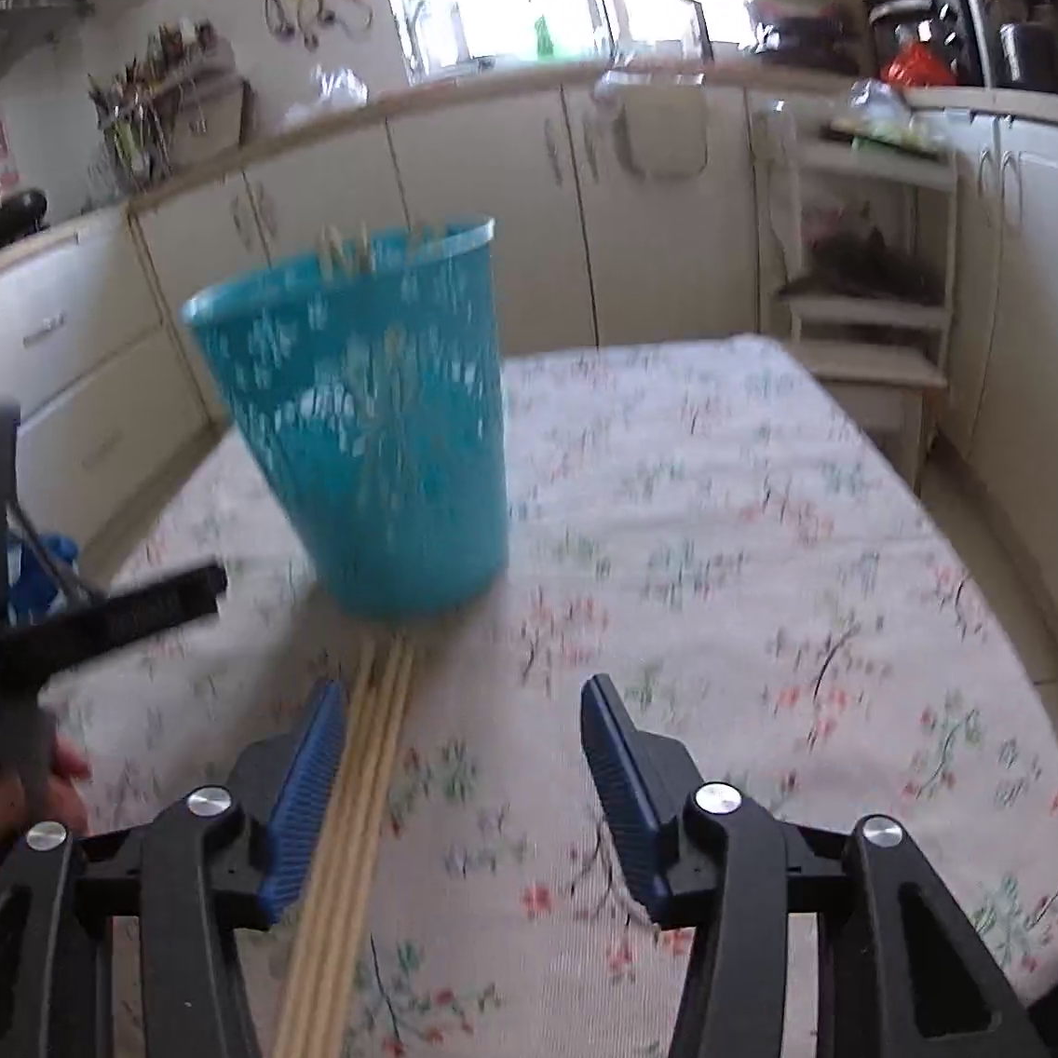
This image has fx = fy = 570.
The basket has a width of 11 centimeters.
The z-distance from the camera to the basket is 19 centimeters.
